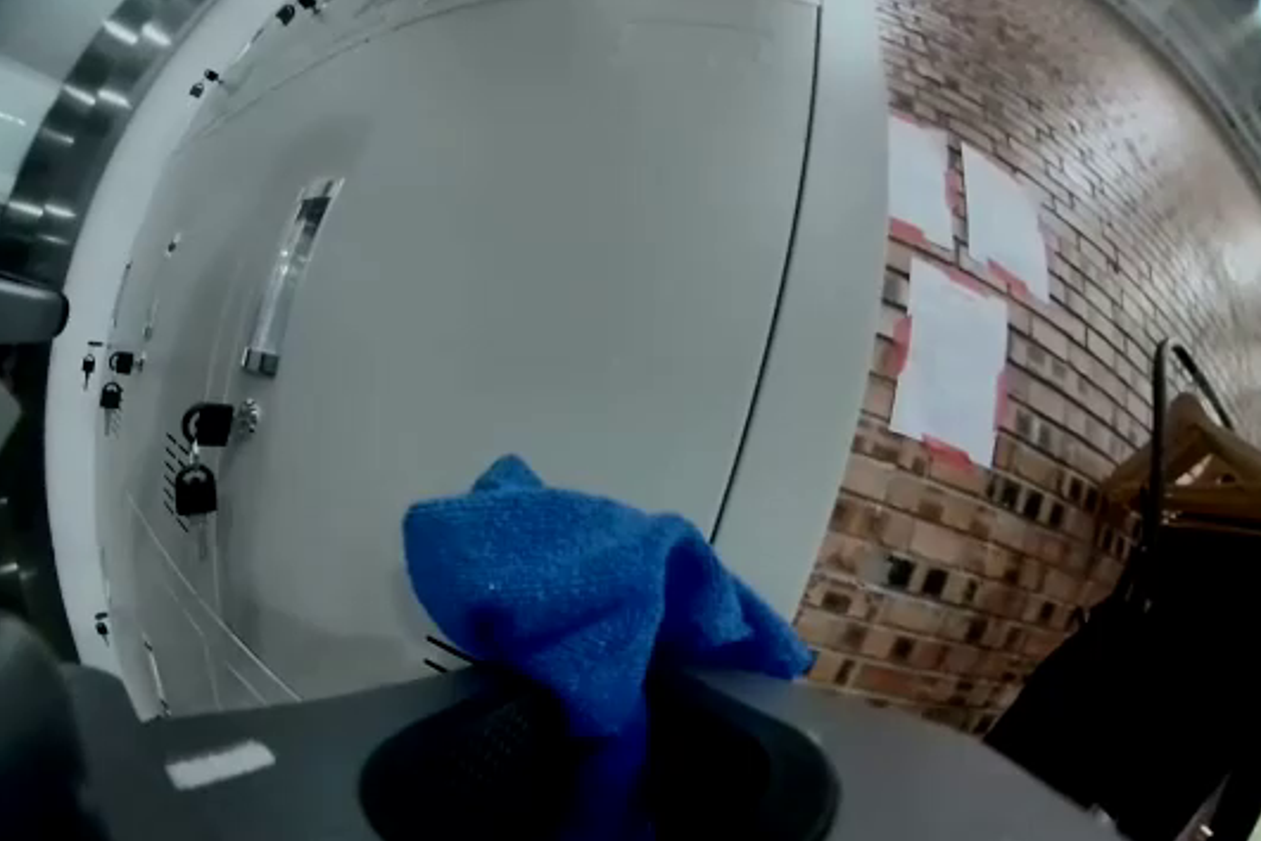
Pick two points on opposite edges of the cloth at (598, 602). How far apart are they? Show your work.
True size ≈ 5.0 cm
Opposite edges: (540, 682), (662, 515)
Apparent size = √((662 - 540)² + (682 - 515)²) = 207 px
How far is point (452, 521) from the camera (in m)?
0.081
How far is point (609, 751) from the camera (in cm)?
7.5
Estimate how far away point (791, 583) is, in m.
0.094
